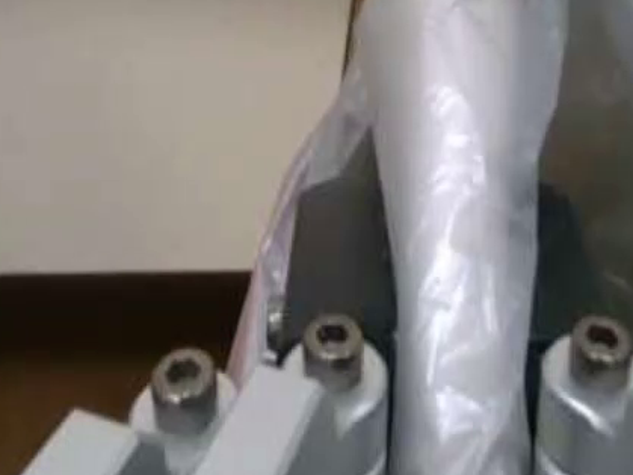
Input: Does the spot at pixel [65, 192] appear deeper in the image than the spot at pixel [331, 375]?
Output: yes
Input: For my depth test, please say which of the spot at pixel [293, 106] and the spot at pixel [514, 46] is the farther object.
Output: the spot at pixel [293, 106]
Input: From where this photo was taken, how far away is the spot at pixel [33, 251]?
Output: 323 millimetres
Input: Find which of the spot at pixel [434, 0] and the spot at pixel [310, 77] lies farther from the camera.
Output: the spot at pixel [310, 77]
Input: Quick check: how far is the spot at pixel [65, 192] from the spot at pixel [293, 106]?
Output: 99 millimetres
